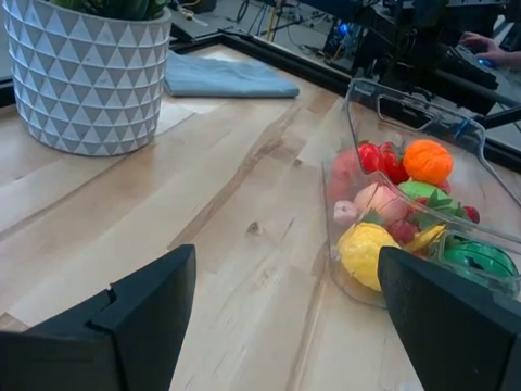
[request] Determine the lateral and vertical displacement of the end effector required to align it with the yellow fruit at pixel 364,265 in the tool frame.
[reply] Right: 69mm / down: 80mm.
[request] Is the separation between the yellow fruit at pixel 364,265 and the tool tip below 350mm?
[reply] Yes.
